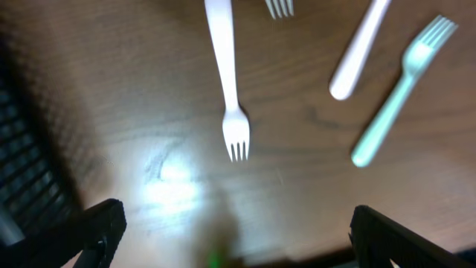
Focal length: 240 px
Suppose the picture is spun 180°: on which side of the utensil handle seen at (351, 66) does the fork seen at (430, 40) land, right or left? left
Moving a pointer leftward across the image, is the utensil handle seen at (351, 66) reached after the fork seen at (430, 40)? yes
